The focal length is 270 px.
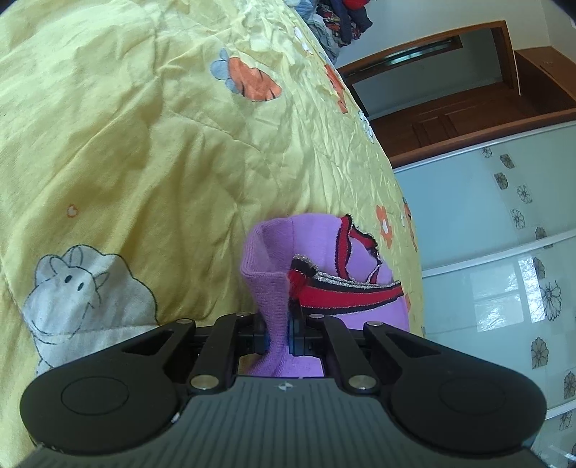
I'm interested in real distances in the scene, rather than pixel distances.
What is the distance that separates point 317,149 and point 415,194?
4.411 feet

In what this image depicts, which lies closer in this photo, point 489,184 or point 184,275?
point 184,275

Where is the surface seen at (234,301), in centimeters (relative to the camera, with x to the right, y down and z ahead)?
(-3.1, 3.7, 16.2)

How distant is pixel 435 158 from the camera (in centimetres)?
146.2

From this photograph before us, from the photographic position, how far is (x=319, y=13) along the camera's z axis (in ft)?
4.371

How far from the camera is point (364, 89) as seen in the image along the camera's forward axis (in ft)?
11.601

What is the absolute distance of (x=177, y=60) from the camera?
0.147 metres

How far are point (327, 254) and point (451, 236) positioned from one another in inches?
47.45

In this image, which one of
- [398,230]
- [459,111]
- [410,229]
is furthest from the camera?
[459,111]

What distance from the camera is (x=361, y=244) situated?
349 millimetres

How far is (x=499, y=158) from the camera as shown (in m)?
1.158

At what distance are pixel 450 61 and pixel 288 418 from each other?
4.370 m

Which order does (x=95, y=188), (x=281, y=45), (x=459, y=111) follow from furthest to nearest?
(x=459, y=111) → (x=281, y=45) → (x=95, y=188)

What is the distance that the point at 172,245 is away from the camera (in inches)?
5.17

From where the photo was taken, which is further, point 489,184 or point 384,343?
point 489,184

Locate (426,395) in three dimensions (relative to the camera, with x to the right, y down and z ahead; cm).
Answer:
(3.5, 3.8, 5.2)

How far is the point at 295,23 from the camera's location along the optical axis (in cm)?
41.9

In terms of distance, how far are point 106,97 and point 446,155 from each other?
1784 mm

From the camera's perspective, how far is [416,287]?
762 millimetres

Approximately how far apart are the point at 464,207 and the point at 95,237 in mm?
1522

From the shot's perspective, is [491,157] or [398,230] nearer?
[398,230]

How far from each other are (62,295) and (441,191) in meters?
1.625

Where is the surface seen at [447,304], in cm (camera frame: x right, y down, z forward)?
(72.5, 27.9, 101.6)
